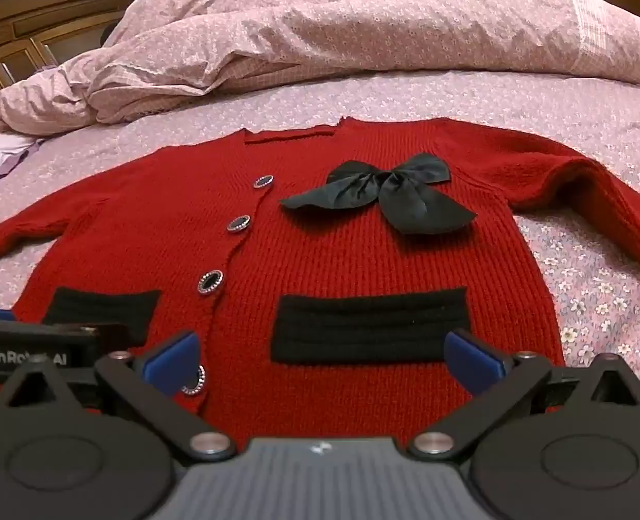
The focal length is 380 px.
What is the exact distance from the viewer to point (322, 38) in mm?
643

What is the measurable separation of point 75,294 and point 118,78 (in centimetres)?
61.7

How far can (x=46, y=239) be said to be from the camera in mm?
365

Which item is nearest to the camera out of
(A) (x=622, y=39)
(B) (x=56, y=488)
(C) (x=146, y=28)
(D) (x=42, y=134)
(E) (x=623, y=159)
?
(B) (x=56, y=488)

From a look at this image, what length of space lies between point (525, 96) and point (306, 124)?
1.206ft

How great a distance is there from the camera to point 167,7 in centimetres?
101.8

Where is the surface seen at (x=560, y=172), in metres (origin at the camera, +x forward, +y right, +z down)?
(0.257, 0.192, -0.067)

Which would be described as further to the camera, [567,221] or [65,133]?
[65,133]

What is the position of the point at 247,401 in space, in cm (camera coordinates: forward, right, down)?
(20.5, -4.1, 8.0)

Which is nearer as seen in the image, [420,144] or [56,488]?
[56,488]

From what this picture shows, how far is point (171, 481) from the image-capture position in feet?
0.151

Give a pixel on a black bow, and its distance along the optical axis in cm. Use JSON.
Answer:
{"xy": [384, 191], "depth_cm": 32.2}

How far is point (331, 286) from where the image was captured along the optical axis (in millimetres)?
250

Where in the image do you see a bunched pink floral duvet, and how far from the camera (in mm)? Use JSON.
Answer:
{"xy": [369, 36], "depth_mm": 631}

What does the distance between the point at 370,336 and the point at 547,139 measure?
0.950 feet

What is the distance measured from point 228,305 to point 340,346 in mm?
82

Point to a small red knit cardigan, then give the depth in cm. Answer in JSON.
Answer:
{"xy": [359, 263], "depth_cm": 26.4}

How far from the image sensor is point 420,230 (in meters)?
0.264

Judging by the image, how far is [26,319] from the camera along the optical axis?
0.264 m

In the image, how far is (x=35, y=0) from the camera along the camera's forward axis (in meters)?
1.028
